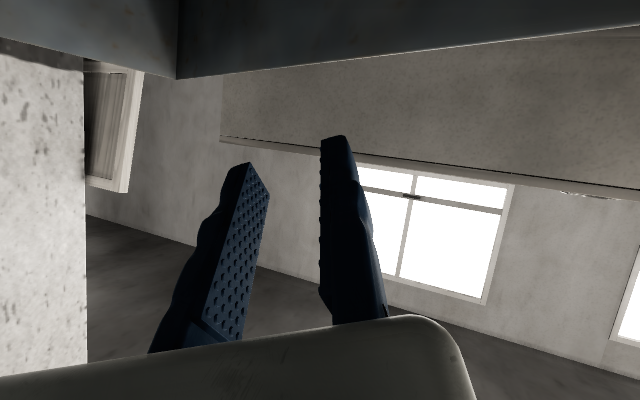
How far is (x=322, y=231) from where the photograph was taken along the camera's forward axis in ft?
0.289

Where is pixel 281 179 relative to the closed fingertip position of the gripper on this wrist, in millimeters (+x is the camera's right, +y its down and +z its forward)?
(-484, -238, 3568)

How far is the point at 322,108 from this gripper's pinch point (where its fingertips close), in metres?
0.357

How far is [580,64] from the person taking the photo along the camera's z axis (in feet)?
1.144

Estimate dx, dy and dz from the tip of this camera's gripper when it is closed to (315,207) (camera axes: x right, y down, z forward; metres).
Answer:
(-0.057, 0.109, 3.445)

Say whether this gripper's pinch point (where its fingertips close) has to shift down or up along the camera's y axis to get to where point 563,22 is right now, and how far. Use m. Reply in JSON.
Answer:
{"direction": "up", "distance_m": 0.040}

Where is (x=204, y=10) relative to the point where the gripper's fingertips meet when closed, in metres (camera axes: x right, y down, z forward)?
(-0.102, -0.143, 0.117)

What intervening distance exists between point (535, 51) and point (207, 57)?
0.380 m

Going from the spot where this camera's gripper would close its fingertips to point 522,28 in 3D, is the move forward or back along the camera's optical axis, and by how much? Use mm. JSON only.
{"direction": "back", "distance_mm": 30}

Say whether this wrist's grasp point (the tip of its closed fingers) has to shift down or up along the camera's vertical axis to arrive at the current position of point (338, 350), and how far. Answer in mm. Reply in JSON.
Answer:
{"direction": "down", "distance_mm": 44}

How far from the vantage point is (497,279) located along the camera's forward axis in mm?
2954

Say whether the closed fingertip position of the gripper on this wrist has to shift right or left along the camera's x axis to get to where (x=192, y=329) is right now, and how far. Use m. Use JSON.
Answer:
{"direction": "left", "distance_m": 0.038}

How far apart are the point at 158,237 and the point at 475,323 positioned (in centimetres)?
439.3

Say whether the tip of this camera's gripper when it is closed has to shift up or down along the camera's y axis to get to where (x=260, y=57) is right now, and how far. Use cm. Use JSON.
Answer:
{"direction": "up", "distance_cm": 8.0}

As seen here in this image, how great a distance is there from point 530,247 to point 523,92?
306.2cm

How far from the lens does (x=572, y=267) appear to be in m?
2.717

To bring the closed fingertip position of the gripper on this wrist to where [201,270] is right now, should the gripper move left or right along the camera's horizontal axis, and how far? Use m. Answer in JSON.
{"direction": "left", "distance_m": 0.040}

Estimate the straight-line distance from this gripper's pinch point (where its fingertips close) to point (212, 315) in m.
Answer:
0.080

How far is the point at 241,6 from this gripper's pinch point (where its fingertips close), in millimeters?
160

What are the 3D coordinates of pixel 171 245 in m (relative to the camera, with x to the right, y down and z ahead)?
(-2.149, 0.659, 4.294)
